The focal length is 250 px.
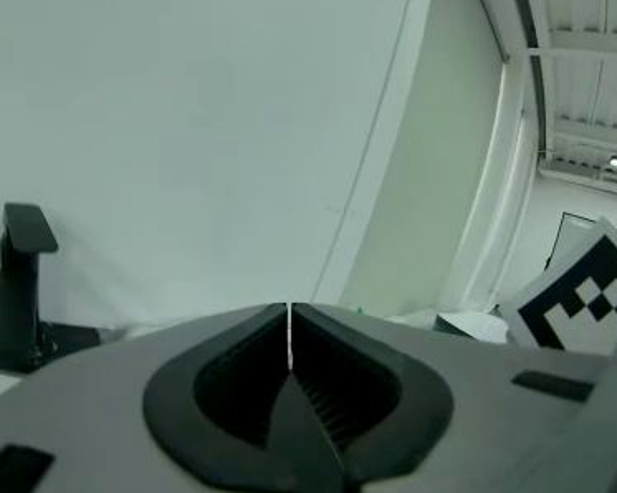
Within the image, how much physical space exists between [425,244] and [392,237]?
39.3 centimetres

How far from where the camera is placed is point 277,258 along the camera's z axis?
18.70 inches

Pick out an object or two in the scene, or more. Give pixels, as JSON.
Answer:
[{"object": "black tap", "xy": [20, 283]}]

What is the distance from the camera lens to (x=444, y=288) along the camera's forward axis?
1.89 metres

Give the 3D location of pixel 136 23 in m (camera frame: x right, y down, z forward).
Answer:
(-0.210, -0.257, 0.180)

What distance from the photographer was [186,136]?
0.29m

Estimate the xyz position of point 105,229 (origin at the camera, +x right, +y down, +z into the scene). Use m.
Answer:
(-0.269, -0.010, 0.274)

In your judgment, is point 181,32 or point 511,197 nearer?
point 181,32

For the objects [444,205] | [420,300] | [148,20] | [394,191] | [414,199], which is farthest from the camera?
[420,300]

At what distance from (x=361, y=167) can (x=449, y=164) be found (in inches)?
38.88

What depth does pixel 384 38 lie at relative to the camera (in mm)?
407

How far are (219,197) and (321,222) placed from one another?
223mm

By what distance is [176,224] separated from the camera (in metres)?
0.33

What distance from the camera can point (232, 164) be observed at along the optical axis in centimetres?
34.5

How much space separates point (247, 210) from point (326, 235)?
197 mm

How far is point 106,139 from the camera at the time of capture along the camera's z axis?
0.23 m

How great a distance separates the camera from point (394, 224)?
104.6 centimetres

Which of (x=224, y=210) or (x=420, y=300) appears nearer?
(x=224, y=210)
